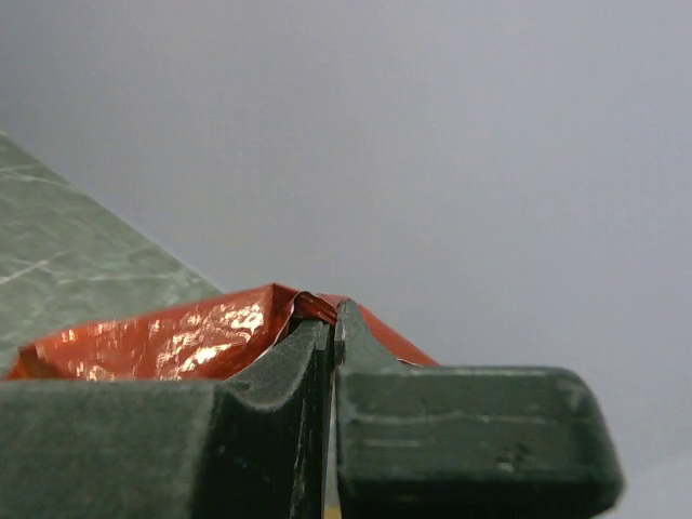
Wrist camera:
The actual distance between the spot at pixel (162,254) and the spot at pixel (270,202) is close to 23.3 cm.
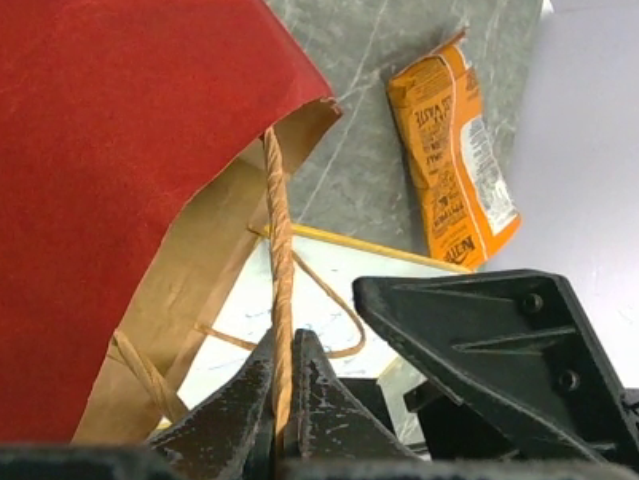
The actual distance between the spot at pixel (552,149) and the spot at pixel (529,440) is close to 86.5 cm.
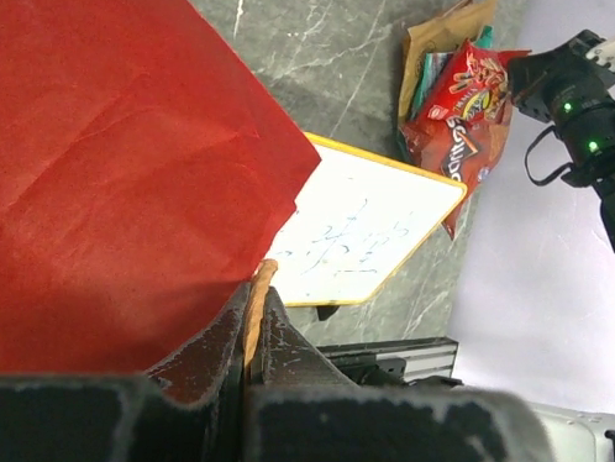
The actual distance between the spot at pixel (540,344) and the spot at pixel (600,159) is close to 48.0 cm.
